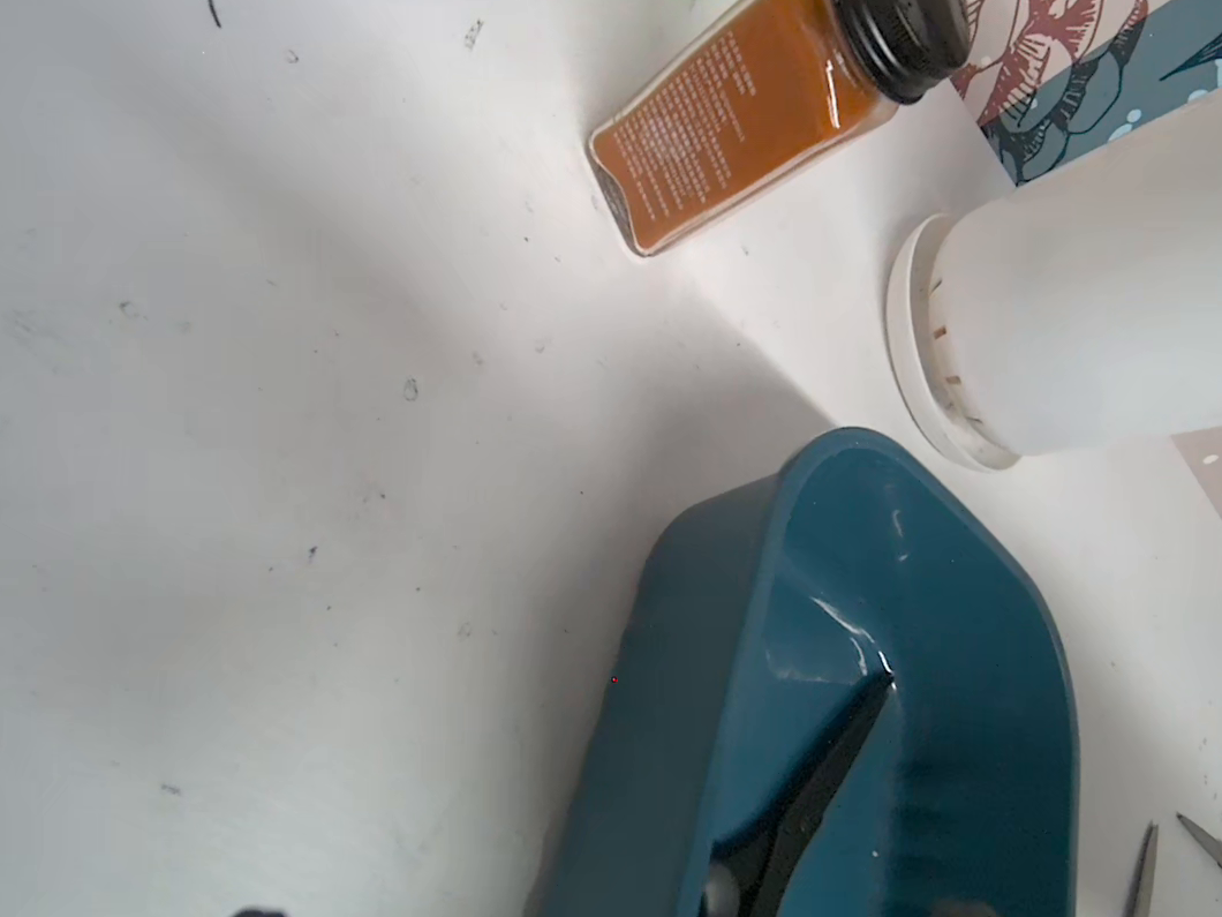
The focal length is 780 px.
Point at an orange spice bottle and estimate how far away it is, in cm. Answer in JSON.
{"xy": [846, 35], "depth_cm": 18.9}
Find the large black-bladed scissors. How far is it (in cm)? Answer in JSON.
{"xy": [746, 880], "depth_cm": 23.6}
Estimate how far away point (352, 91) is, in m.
0.208
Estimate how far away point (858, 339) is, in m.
0.344
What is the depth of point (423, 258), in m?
0.212
